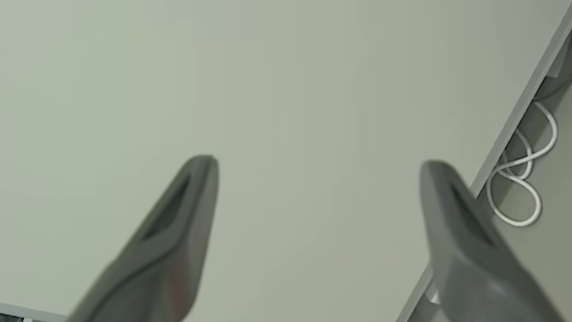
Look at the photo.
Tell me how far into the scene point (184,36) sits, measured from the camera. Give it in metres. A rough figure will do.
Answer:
roughly 0.71 metres
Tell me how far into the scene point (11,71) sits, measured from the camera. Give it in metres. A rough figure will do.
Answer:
roughly 0.73 metres
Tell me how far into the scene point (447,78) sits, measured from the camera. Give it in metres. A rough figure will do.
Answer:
roughly 0.74 metres
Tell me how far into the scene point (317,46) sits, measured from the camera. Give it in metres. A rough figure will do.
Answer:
roughly 0.72 metres
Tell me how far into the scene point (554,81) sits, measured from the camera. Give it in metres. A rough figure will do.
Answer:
roughly 0.80 metres
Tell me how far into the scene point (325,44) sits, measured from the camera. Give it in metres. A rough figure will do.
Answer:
roughly 0.72 metres
